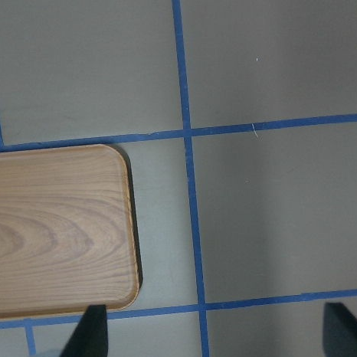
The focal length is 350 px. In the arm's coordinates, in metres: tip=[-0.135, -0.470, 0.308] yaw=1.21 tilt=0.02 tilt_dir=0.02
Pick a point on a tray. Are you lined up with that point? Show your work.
Tray: pixel (30, 230)
Spot straight below the gripper: (193, 199)
Offset right in the picture ≈ -0.218 m
Offset up in the picture ≈ -0.039 m
Picture right, in the arm's axes = (cos(yaw), sin(yaw)) = (cos(1.21), sin(1.21)) = (0.353, 0.936)
Picture up, in the arm's axes = (-sin(yaw), cos(yaw)) = (-0.936, 0.353)
Move = offset right × picture right + offset up × picture up = -0.218 × (0.353, 0.936) + (-0.039) × (-0.936, 0.353) = (-0.040, -0.218) m
New position = tip + move = (-0.135, -0.470) + (-0.040, -0.218) = (-0.175, -0.688) m
Length of the move = √((-0.040)² + (-0.218)²) = 0.222 m
Lined up (within 0.02 m)? 0.222 ≥ 0.02, so no
